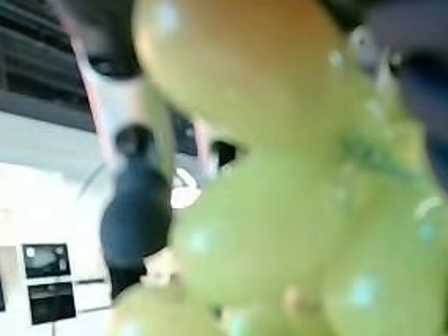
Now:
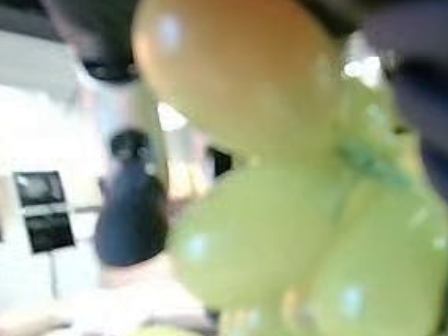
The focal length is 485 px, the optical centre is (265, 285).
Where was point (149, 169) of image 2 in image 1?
on the gripper
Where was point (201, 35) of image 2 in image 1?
moved
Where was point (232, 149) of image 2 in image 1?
on the gripper
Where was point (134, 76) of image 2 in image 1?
on the gripper
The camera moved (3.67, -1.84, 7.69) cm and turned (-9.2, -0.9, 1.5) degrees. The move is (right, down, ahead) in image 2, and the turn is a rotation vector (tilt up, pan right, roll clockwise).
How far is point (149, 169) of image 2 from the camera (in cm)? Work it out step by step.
Match in image 1: it moves with the camera, so can't triangulate
Depth ≈ 11.4 cm
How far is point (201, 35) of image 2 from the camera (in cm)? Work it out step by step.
Match in image 1: it moved, so can't triangulate
Depth ≈ 7.1 cm
